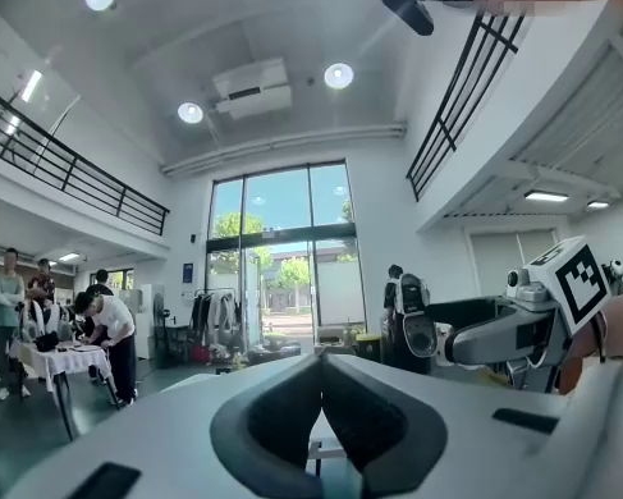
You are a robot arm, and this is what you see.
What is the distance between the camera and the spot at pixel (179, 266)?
484.9cm
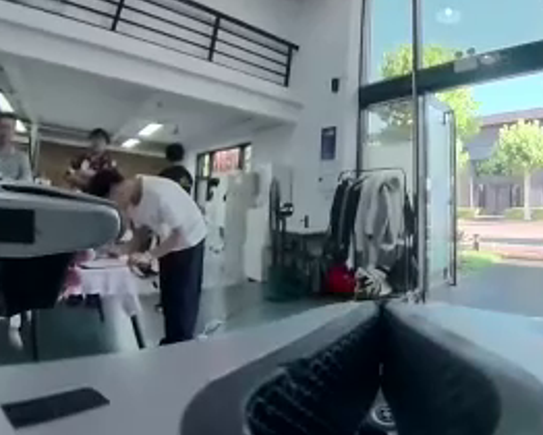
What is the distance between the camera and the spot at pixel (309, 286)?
467.9cm
